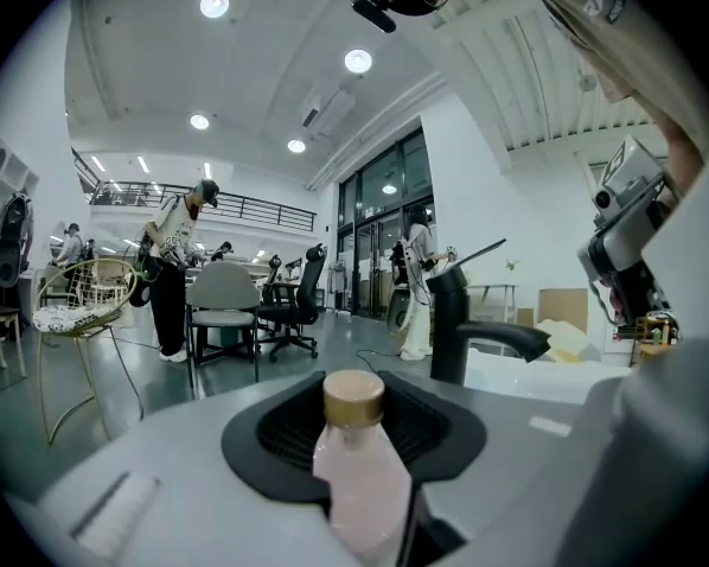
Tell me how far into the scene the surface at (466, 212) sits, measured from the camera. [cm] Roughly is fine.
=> About 239 cm.
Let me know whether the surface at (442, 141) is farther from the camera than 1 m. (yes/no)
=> Yes.
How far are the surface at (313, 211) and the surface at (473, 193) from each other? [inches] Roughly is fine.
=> About 206 in.
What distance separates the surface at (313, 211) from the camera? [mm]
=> About 6159 mm.
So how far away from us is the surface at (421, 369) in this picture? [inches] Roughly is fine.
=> About 57 in.
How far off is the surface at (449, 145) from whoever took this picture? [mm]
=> About 2522 mm.
